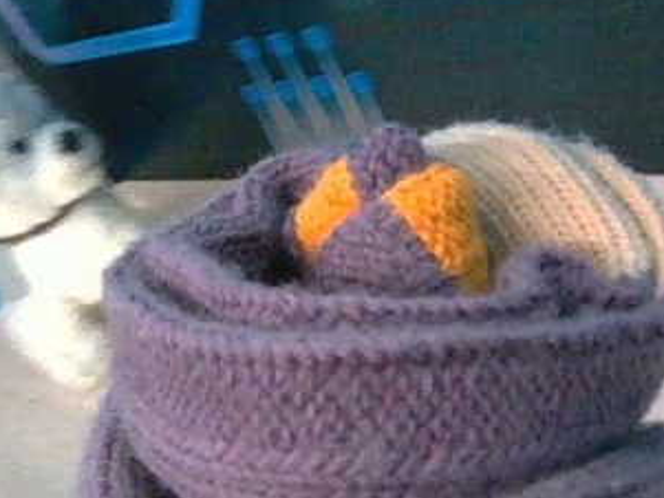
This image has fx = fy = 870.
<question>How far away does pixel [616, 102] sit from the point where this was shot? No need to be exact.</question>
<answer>about 52 cm</answer>
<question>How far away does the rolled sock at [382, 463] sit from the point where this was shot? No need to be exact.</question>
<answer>about 5 cm</answer>
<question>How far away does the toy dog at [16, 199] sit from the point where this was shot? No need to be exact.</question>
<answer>about 59 cm</answer>
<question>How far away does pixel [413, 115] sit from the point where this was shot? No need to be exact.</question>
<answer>about 62 cm</answer>
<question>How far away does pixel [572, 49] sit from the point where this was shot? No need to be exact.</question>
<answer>about 51 cm</answer>
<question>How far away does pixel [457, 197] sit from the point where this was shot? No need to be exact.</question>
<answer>about 7 cm</answer>
